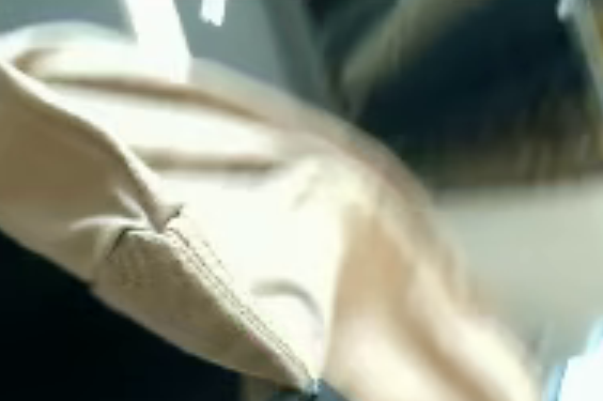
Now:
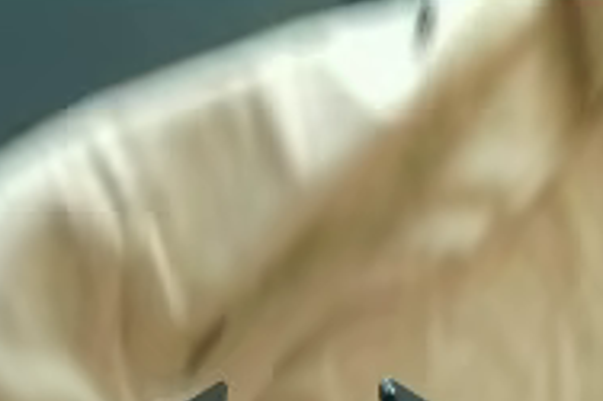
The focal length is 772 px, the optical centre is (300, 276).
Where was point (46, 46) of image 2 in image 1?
out of view
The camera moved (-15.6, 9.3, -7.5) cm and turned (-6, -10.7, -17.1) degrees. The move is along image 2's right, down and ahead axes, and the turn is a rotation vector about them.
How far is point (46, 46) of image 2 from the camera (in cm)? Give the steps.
In image 1: out of view, so can't triangulate
Estimated depth ≈ 28.1 cm
